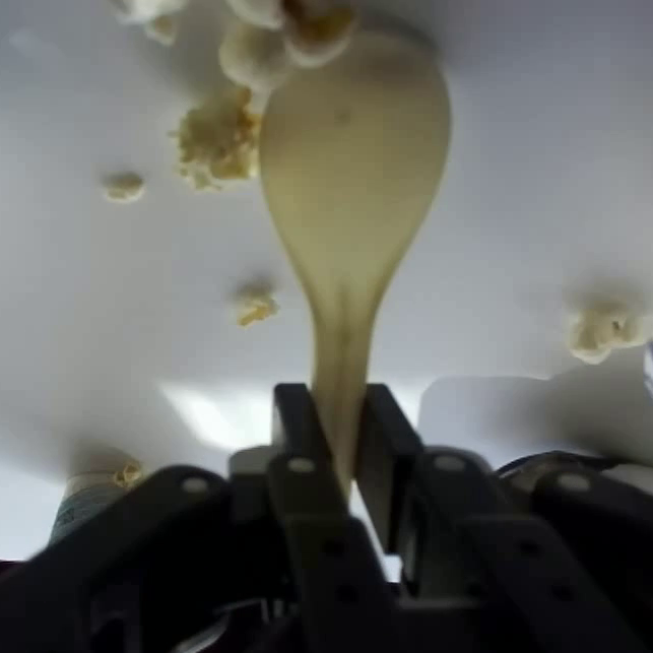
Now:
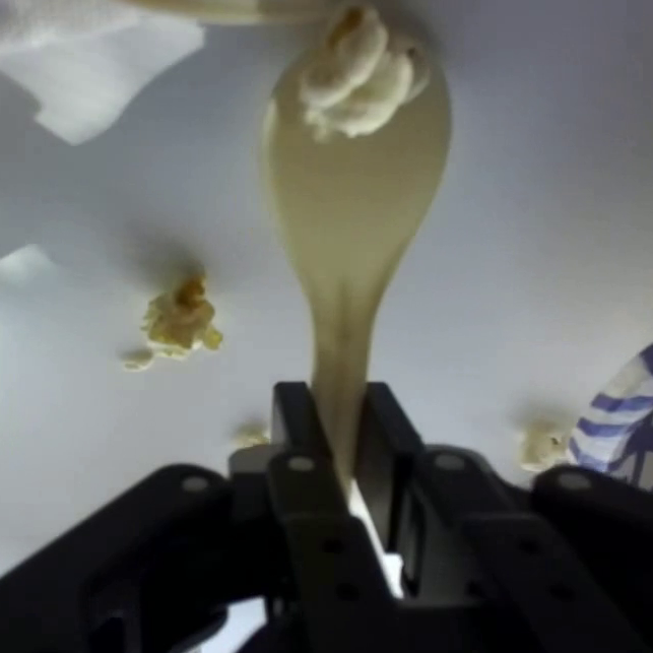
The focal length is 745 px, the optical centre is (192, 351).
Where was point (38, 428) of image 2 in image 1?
[2, 271]
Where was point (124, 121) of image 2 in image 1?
out of view
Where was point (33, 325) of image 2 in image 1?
out of view
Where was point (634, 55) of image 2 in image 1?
out of view
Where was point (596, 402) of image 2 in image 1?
out of view
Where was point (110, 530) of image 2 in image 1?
on the gripper
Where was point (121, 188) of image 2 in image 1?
out of view
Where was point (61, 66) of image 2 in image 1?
out of view
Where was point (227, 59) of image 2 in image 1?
out of view
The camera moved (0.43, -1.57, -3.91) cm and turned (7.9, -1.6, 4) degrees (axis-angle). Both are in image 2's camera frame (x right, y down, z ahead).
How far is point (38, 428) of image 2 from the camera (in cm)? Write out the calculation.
Same point in image 1: (2, 271)
Lens distortion: small
Corrected for the turn = (2, 271) rotated by (-7.9, 1.6, -4) degrees = (23, 387)
Disparity in y = 387 − 428 = -41 px
Pixels from centre = 387 − 351 = 36 px
Depth = (focal length × move down − pixels from centre × move ahead) / disparity = (745 × (-1.57) − 36 × (-3.91)) / (-41) = (-1169.65 − (-140.76)) / (-41) = -1028.89 / (-41) = 25.1 cm
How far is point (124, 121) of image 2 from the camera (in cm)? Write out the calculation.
Same point in image 1: out of view, so can't triangulate
Depth by eye ≈ 15.0 cm
